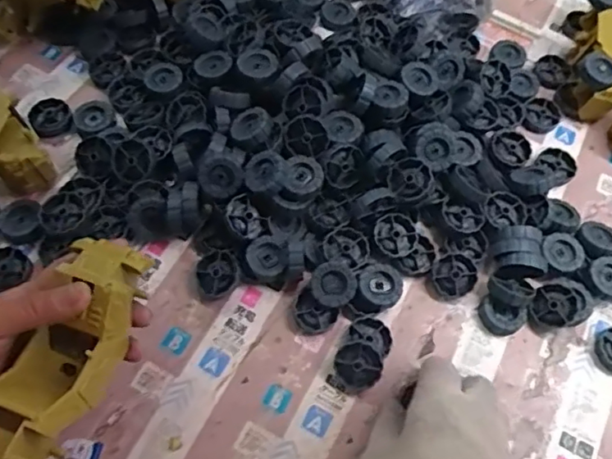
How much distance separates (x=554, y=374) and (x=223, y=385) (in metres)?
0.28

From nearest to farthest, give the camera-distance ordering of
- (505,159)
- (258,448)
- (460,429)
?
1. (460,429)
2. (258,448)
3. (505,159)

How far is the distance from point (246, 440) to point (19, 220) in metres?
0.28

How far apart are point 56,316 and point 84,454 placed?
0.453ft

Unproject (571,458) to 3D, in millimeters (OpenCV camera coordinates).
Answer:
(212, 183, 455)

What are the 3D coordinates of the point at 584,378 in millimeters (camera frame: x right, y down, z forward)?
(238, 127, 486)

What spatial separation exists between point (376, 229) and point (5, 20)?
17.65 inches

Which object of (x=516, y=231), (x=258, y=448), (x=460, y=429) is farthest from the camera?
(x=516, y=231)

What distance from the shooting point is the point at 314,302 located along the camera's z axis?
0.48 meters

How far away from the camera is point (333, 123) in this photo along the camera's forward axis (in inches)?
20.76

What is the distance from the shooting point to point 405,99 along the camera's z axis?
52.6 cm

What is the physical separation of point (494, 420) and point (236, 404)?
0.642 feet

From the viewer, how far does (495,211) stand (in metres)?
0.53

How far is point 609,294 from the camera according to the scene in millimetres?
505

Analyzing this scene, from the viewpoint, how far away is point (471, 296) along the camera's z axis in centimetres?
51.1

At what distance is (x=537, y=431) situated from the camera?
464 millimetres

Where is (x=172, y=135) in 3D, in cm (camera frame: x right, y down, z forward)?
(-12.5, -8.8, 53.6)

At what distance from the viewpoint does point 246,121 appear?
0.53 metres

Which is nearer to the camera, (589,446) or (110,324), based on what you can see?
(110,324)

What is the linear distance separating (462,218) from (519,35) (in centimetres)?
27.0

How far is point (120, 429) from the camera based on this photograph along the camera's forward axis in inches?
17.35

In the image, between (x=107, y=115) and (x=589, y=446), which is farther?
(x=107, y=115)

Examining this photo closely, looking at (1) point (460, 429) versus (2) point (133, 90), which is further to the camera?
(2) point (133, 90)
